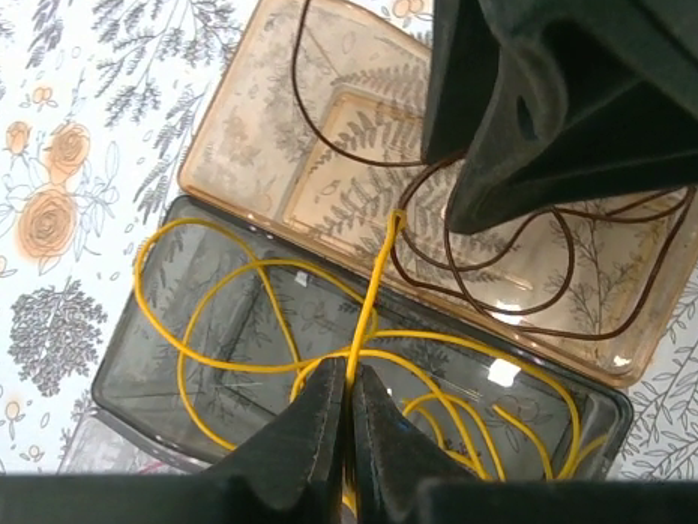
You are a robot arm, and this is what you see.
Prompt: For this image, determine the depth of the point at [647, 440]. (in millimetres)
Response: roughly 202 mm

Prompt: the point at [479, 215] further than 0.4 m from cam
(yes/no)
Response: no

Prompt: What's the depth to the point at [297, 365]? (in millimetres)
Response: roughly 246 mm

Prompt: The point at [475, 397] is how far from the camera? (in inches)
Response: roughly 8.8 in

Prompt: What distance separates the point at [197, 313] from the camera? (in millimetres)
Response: roughly 224 mm

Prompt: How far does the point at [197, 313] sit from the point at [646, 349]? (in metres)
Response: roughly 0.154 m

